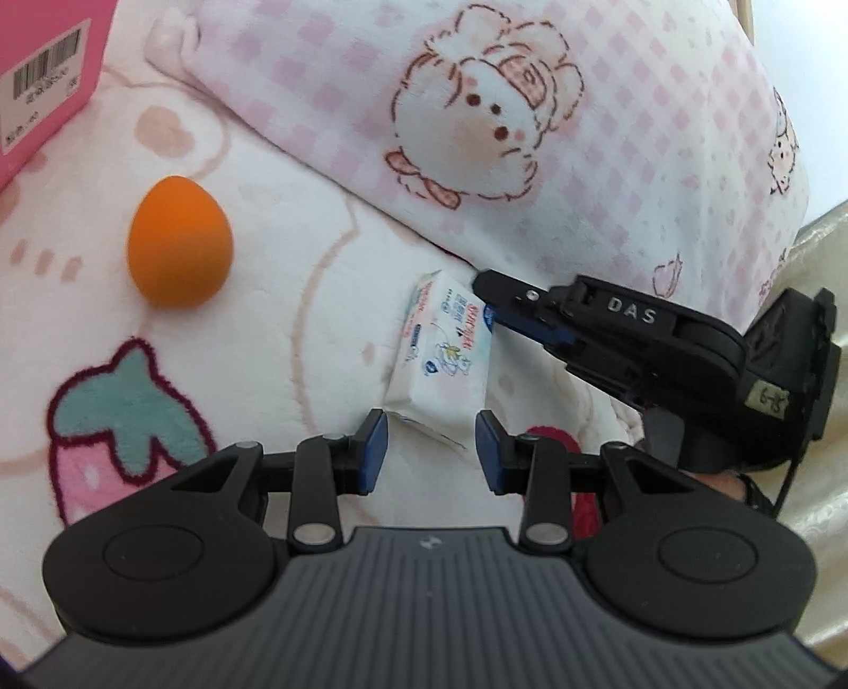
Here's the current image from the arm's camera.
Q: Going by the picture alone, is the orange egg-shaped sponge up or down from the wipes pack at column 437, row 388? One word.
A: up
Q: With the orange egg-shaped sponge as the destination, does the wipes pack travel closer to the camera or farther from the camera?
A: closer
Q: Does the wipes pack have a width larger than 6 cm? Write 1 for yes and 0 for no.
A: 0
Q: From the camera's view, to reach the wipes pack, which way must the orange egg-shaped sponge travel horizontally?
A: right
